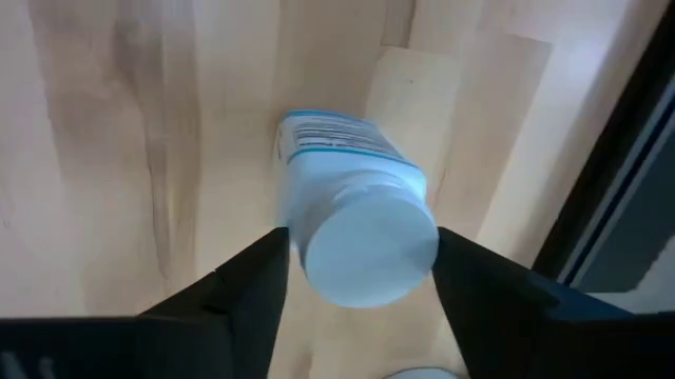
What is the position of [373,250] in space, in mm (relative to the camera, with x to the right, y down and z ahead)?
(11, 17, 93)

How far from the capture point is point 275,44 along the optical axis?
0.145m

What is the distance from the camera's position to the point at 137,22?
132 millimetres

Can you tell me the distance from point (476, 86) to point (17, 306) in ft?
0.863

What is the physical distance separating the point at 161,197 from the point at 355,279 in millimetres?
116

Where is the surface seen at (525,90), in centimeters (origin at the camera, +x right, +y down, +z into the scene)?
(9.9, -5.1, 17.8)

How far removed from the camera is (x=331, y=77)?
15.6cm

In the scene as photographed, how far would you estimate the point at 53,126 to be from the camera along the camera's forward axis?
14.3 cm

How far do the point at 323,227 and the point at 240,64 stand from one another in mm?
93

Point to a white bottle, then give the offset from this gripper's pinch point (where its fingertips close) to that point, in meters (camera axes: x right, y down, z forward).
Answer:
(353, 215), offset (-0.006, -0.012, -0.020)

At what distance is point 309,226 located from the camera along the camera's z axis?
93 millimetres

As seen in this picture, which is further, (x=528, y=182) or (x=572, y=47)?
(x=528, y=182)

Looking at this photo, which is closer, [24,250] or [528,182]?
[24,250]

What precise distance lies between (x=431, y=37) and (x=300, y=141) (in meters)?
0.082

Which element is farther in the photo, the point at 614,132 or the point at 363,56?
the point at 614,132

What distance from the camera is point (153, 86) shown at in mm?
144

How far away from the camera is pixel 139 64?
0.456ft

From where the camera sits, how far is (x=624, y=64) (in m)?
0.181
